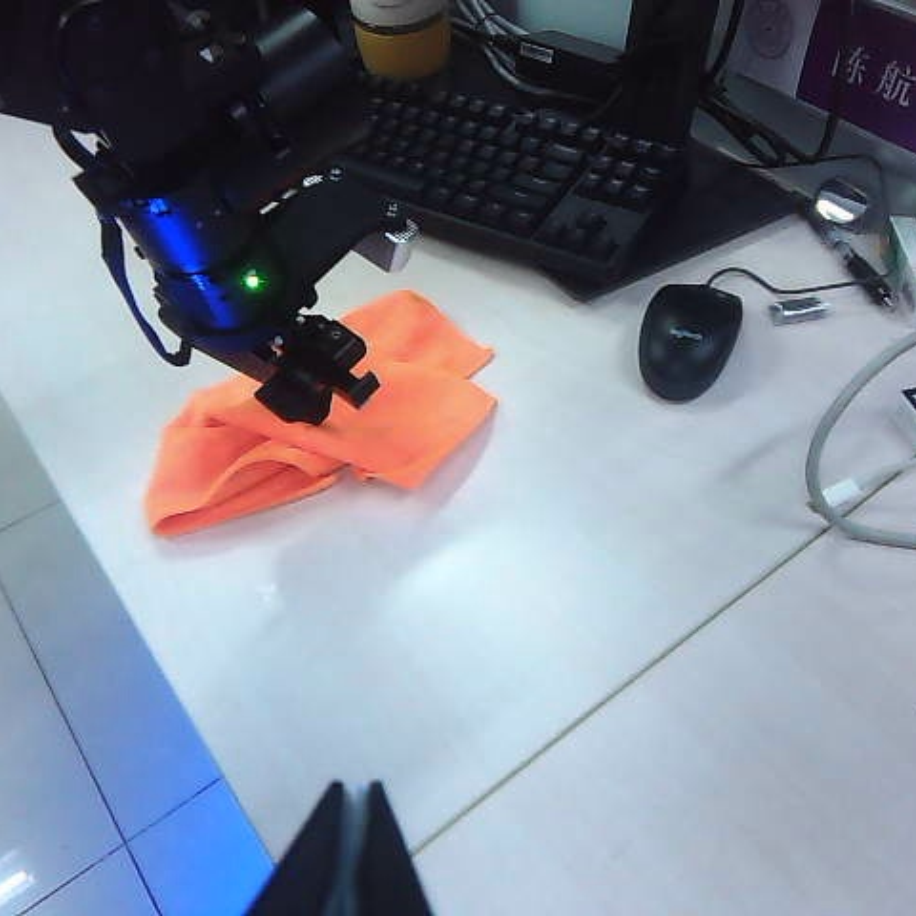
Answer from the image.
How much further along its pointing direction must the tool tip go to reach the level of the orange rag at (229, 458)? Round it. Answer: Roughly 0.38 meters.
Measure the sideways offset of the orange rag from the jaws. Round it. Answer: Left by 0.12 meters.
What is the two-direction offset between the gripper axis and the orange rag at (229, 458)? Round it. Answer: Left by 0.12 meters, down by 0.19 meters.
